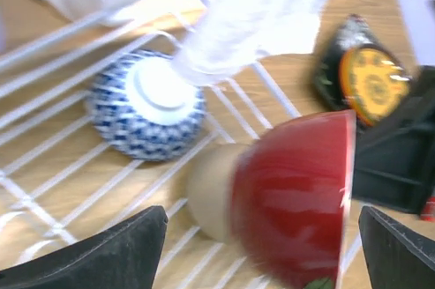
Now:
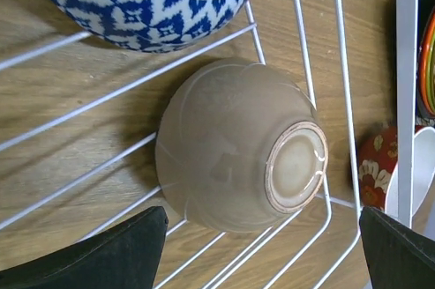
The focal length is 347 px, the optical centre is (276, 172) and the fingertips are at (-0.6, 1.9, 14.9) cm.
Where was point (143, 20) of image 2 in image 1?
[143, 138]
